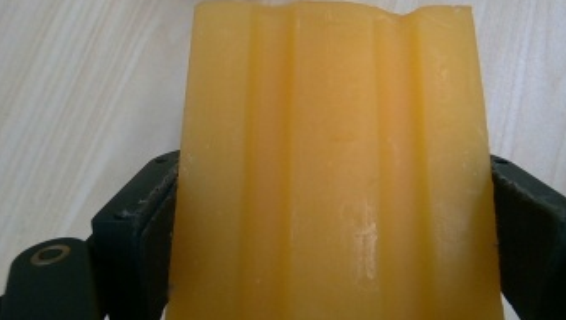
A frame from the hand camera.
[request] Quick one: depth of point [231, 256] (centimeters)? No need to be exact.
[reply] 7 centimeters or so.
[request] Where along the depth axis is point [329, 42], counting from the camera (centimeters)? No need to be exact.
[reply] About 8 centimeters.
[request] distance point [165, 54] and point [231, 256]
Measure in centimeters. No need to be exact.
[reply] Looks like 14 centimeters.
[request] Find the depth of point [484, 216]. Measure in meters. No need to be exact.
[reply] Roughly 0.07 meters.
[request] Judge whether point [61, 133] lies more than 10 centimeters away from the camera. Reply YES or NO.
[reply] YES
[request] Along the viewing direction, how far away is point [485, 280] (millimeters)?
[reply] Close to 72 millimeters.
